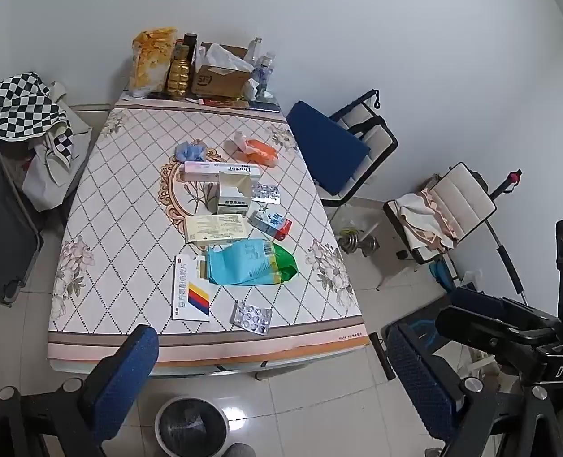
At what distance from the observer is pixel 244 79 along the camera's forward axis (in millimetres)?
939

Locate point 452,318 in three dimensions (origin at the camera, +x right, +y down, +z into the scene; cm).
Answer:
(10.2, 5.1, 13.4)

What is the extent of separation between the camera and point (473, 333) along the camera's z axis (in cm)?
12.1

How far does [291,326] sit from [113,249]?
16.50 inches

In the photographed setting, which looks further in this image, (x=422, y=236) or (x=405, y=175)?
(x=405, y=175)

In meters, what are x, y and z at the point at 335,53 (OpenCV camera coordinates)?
(0.263, -0.842, 1.116)

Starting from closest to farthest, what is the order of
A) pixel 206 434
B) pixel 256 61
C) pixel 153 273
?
1. pixel 153 273
2. pixel 206 434
3. pixel 256 61

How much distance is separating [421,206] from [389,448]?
4.693 ft

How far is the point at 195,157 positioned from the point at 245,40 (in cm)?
67.7

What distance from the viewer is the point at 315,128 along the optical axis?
1323mm

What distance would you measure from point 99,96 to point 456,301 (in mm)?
1477

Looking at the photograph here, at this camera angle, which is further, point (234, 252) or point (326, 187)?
point (326, 187)

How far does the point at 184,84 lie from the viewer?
906 mm

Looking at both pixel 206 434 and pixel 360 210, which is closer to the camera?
pixel 206 434

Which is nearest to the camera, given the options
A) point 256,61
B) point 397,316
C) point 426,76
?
point 256,61

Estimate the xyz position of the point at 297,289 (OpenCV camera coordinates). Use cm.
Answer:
(3.8, 14.0, 62.1)

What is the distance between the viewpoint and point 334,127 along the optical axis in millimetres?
1276

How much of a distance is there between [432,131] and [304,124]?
973 millimetres

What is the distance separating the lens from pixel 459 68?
3.915 ft

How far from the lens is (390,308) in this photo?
5.446 feet

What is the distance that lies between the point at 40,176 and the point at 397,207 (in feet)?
6.068

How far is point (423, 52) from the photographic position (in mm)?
1114

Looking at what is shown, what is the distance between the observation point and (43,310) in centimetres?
89.0
